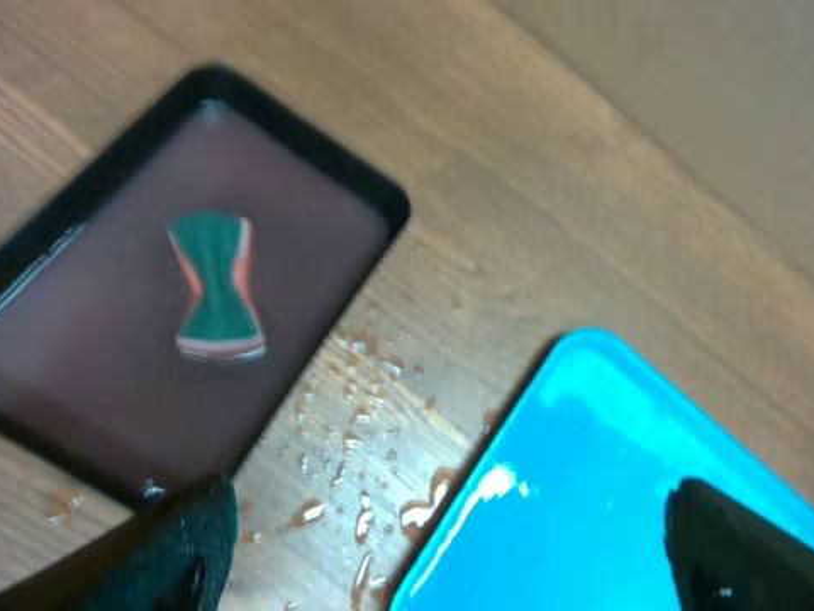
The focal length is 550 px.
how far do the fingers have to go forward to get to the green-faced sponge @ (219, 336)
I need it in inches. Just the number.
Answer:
9.2
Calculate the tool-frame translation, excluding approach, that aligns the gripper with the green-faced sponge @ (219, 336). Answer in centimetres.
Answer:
14.8 to the left; 9.9 down
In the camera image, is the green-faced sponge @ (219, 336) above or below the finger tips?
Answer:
above
